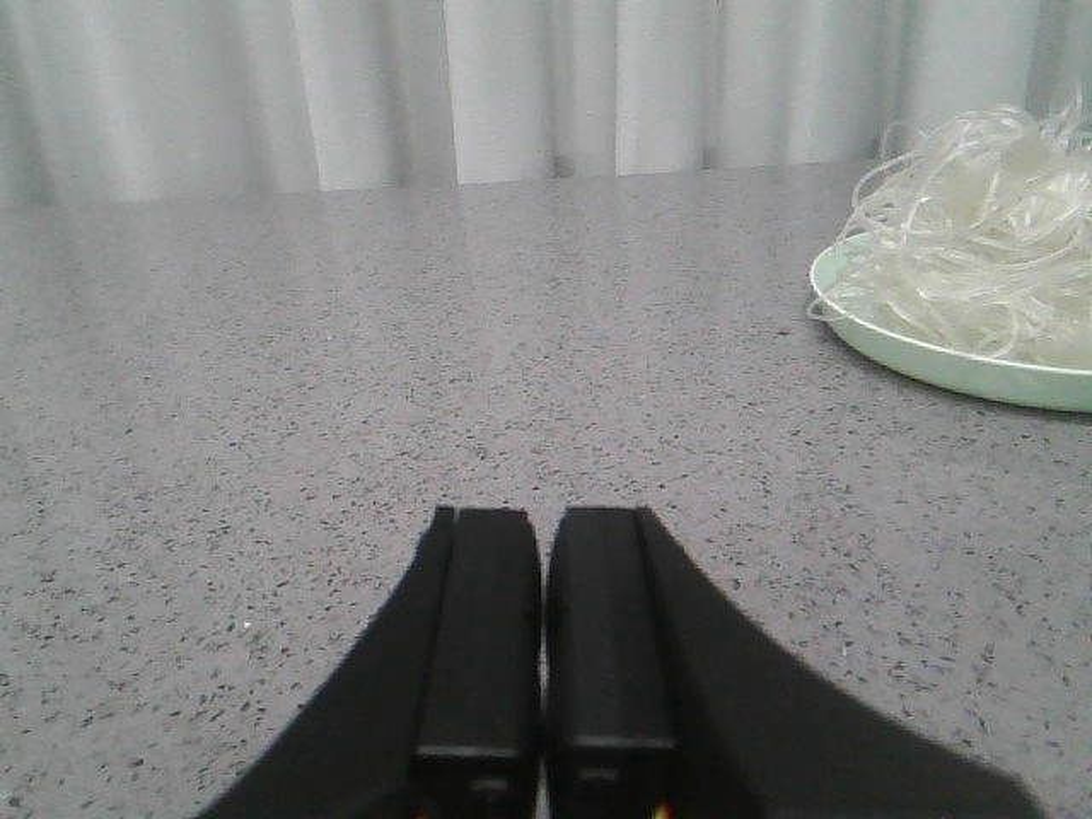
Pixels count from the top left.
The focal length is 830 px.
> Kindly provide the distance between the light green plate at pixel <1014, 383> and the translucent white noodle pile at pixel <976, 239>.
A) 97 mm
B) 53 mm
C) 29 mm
B
